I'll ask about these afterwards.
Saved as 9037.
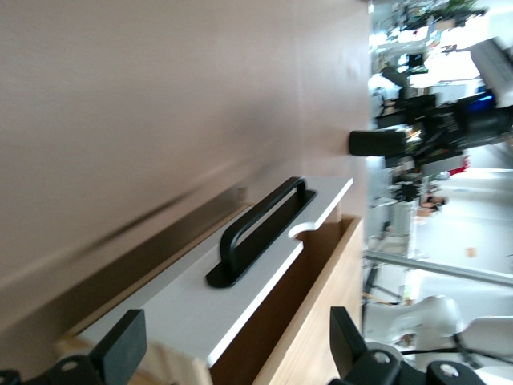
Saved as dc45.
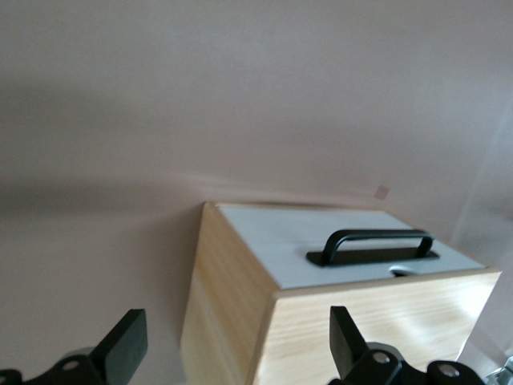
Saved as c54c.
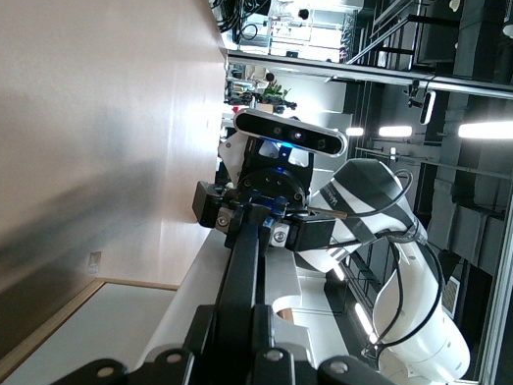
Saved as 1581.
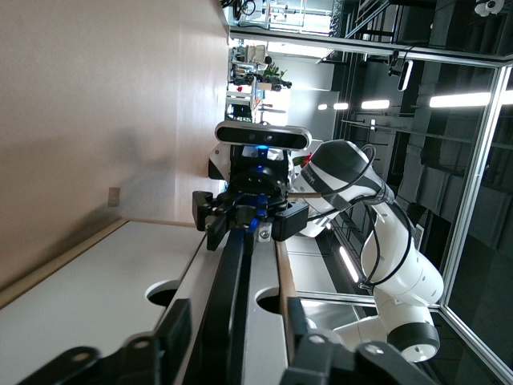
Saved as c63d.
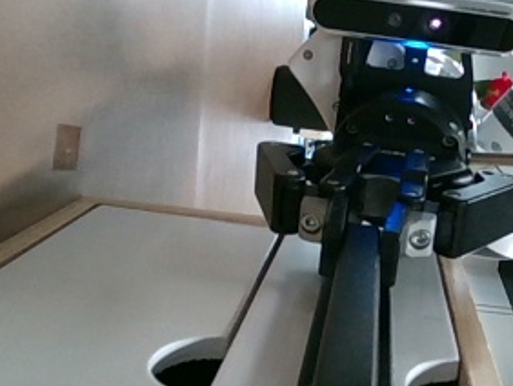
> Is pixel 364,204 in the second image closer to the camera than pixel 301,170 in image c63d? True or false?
False.
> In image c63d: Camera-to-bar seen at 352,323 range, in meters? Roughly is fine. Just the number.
0.19
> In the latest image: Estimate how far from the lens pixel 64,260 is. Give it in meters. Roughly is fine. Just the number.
0.32
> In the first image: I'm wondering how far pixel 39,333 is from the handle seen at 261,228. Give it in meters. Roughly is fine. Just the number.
0.23
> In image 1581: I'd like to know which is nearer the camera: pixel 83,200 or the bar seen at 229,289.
bar seen at 229,289
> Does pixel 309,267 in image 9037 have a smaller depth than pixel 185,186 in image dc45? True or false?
False.
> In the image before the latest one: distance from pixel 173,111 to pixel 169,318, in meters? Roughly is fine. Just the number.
0.53
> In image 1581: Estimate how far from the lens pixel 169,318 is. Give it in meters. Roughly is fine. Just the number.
0.14
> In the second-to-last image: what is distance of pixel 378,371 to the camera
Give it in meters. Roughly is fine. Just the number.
0.10
